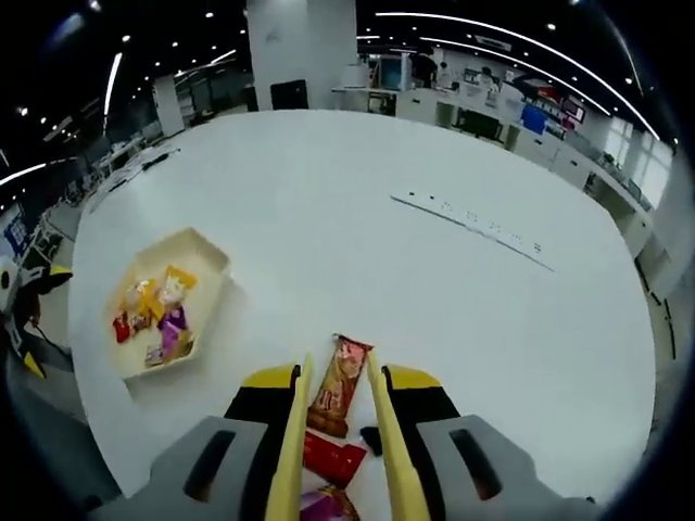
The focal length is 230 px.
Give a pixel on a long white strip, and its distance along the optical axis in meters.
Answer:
[472,228], 0.299 meters

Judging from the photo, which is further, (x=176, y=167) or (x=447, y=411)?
(x=176, y=167)

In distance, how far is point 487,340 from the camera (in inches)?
7.40

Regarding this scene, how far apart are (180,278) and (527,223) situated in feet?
1.795

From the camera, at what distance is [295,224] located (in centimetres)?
31.4

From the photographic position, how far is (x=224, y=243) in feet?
0.968

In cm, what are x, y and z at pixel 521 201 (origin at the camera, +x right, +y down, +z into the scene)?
(37.5, -13.6, 36.1)

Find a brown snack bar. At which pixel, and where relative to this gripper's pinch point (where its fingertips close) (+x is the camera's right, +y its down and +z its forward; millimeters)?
(338, 388), offset (-15, 39, 32)

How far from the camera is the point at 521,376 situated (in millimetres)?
155

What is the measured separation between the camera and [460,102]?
1481mm

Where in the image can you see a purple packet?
(328, 505)

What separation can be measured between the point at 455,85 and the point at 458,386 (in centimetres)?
546.3

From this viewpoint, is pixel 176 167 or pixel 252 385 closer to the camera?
pixel 252 385

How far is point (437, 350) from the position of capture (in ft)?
0.617

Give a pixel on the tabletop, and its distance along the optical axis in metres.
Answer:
[434,304], 0.221 metres

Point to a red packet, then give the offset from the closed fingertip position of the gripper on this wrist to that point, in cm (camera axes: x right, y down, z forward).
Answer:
(331, 458), offset (-2.0, 8.2, -0.7)

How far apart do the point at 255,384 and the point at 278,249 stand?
0.717 feet

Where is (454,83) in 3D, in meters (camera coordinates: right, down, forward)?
(2.331, -3.841, 3.231)

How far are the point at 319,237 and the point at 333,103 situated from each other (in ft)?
8.979

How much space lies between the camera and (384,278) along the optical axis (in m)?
0.247

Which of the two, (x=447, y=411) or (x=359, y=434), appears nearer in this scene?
(x=447, y=411)

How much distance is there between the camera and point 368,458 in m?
0.129
